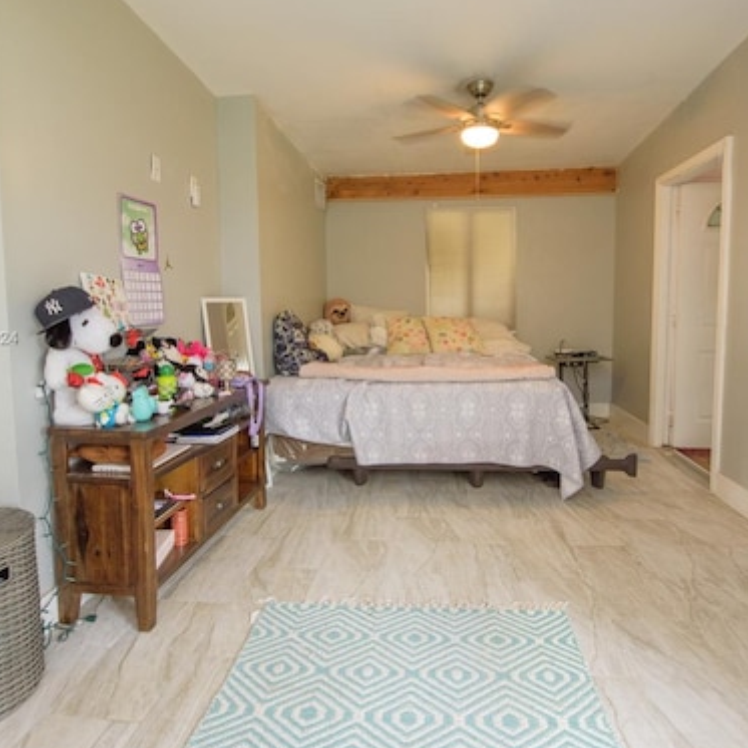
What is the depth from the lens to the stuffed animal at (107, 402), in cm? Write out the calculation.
Edge pixels: (75, 395), (127, 395)
Real size across the view ~ 17.5 cm
Size in pixels = 127 - 75 = 52 px
Focal length ~ 470 px
Distance from the camera = focal length * real size / size in pixels = 470 * 17.5 / 52 = 158.2 cm
